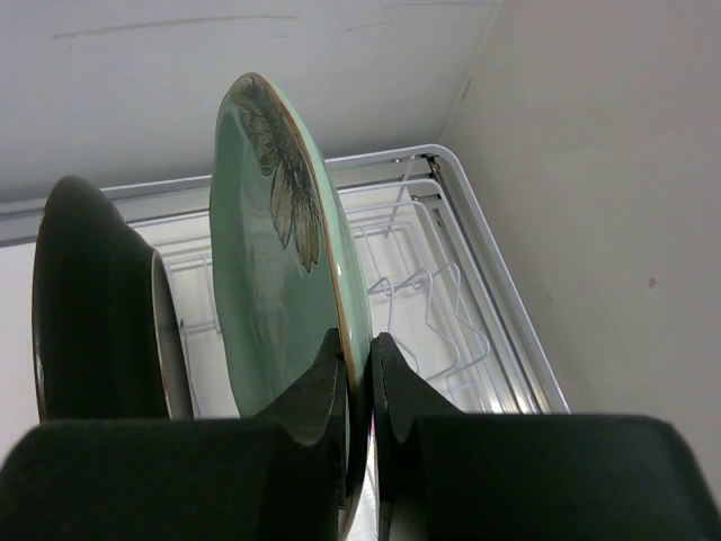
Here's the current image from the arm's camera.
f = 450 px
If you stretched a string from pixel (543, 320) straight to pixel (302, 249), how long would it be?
33.0 cm.
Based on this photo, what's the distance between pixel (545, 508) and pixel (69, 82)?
42.8 cm.
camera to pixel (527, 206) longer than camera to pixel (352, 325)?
Yes.
